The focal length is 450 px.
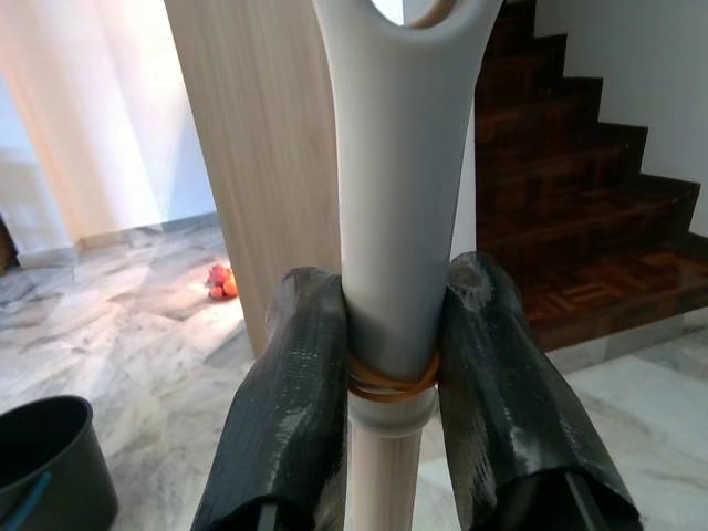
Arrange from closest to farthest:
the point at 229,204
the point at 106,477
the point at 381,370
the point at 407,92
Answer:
the point at 407,92, the point at 381,370, the point at 106,477, the point at 229,204

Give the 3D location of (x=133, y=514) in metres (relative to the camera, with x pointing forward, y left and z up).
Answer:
(0.996, 0.497, -0.558)

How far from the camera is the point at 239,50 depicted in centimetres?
109.8

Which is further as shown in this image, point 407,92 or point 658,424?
point 658,424

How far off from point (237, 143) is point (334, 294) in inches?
46.32

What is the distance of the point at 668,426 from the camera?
3.282 ft

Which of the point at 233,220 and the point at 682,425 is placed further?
the point at 233,220

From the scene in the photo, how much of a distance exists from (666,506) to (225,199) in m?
1.201

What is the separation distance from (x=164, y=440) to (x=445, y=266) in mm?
1319

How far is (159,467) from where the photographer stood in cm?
111.0

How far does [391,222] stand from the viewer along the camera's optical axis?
72 millimetres

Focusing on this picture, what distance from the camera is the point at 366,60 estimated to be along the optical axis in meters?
0.061

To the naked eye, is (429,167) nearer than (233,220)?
Yes

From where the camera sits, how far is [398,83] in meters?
0.061

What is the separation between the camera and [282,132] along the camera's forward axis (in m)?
1.189

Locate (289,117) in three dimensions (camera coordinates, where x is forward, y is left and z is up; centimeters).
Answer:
(118.1, 17.8, 38.6)

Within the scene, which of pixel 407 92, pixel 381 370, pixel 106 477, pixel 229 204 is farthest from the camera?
pixel 229 204

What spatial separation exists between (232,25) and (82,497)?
108.1cm

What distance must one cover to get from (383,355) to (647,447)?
1.138 meters

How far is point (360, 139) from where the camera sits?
0.067 meters

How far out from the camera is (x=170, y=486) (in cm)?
105.2

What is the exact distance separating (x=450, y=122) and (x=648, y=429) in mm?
1196

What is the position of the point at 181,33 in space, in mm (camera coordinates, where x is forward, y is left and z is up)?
(1064, 416, 549)
